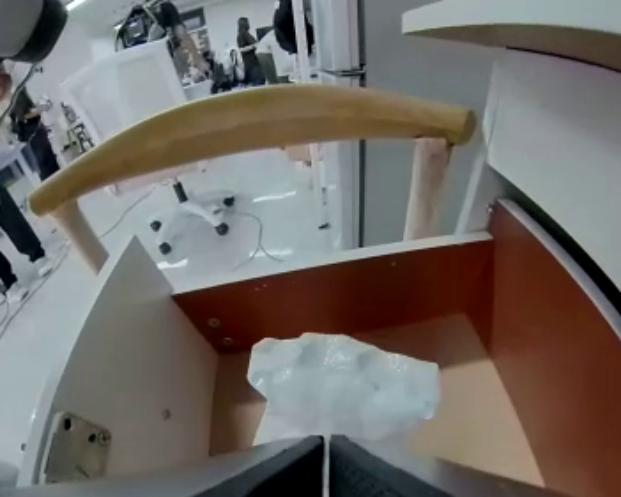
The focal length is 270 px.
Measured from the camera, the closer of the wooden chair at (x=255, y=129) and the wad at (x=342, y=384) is the wad.
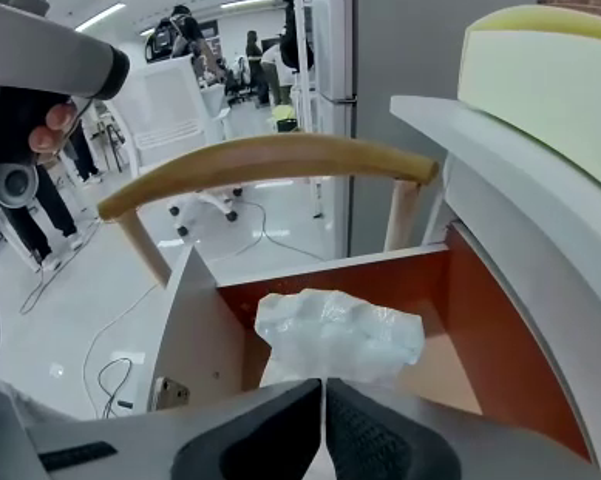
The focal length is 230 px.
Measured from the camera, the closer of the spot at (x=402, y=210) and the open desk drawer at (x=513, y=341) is the open desk drawer at (x=513, y=341).
